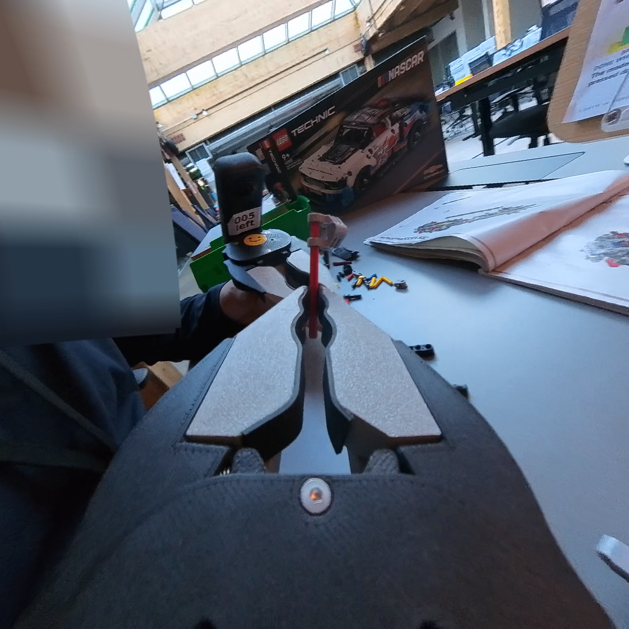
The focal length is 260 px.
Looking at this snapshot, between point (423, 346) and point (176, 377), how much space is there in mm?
1110

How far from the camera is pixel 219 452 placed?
0.06 m

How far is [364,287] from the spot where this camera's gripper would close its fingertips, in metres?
0.22

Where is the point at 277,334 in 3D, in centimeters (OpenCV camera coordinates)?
(-1.4, 0.7, 9.8)

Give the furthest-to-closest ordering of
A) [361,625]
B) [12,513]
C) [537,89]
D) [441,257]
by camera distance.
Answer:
1. [537,89]
2. [441,257]
3. [12,513]
4. [361,625]

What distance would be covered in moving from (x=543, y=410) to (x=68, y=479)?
0.34 meters

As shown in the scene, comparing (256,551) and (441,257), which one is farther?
(441,257)

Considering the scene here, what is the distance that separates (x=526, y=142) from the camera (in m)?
2.31

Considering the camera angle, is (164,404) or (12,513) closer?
(164,404)

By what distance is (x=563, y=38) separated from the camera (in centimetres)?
123.9

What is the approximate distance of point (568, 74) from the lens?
0.30m

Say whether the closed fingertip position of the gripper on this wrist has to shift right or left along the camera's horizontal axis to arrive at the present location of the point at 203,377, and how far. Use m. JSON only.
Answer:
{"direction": "left", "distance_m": 0.033}

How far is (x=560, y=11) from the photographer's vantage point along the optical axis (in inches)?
68.27

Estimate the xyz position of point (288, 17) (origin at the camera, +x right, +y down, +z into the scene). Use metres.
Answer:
(-0.431, -4.845, 4.310)

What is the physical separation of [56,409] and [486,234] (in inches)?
16.58

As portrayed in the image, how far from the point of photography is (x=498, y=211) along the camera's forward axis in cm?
33.6

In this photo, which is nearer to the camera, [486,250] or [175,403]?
[175,403]

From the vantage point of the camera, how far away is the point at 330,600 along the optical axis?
0.126 ft

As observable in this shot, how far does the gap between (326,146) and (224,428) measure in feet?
2.48

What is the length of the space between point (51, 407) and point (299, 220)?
0.46 meters

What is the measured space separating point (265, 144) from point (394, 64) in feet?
1.10

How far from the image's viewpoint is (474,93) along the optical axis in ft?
5.72

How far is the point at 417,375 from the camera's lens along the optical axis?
0.08 metres

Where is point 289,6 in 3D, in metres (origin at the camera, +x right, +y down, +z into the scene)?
(-0.395, -4.924, 4.213)

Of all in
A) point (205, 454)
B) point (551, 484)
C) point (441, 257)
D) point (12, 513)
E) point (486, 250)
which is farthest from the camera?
point (441, 257)

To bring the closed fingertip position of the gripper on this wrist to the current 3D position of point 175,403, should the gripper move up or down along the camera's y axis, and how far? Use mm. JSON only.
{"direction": "down", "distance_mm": 38}

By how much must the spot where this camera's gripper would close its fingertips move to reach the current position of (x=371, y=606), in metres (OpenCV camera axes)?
(0.009, 0.056, -0.115)
